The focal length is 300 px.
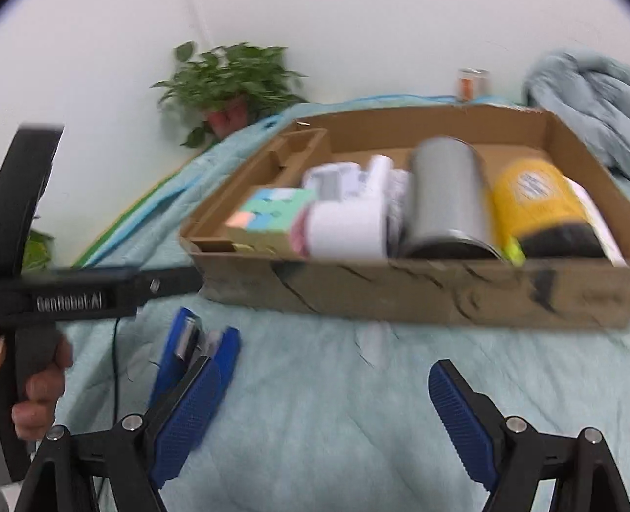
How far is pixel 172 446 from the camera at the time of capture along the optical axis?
0.07 metres

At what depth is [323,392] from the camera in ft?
0.69

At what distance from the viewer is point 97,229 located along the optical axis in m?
0.69

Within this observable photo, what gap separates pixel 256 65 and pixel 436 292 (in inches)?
35.96

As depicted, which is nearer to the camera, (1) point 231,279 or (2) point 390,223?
(2) point 390,223

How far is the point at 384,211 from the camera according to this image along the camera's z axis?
0.732ft

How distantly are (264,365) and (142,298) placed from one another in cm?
12.7

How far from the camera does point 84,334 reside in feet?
1.12

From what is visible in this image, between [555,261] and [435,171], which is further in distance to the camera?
[435,171]

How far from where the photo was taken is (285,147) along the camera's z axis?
48.5 centimetres

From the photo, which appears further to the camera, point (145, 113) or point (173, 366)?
point (145, 113)

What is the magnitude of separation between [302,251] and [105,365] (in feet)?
0.97

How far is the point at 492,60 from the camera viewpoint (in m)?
0.67

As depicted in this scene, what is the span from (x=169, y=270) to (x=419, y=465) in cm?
20.5

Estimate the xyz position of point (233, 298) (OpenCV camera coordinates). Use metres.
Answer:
(-0.086, 0.044, 0.309)

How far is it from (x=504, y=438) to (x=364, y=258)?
0.535 feet

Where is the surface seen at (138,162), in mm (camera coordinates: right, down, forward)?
(-547, -300, 788)

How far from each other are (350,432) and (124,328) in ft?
1.06

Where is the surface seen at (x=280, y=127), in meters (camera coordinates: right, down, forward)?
(-0.094, -0.346, 0.753)

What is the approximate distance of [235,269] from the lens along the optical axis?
275 mm

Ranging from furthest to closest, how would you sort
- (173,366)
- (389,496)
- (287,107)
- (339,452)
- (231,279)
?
(287,107), (231,279), (173,366), (339,452), (389,496)

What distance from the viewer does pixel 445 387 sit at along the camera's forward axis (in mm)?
93

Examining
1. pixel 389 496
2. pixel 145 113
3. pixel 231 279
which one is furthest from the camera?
pixel 145 113
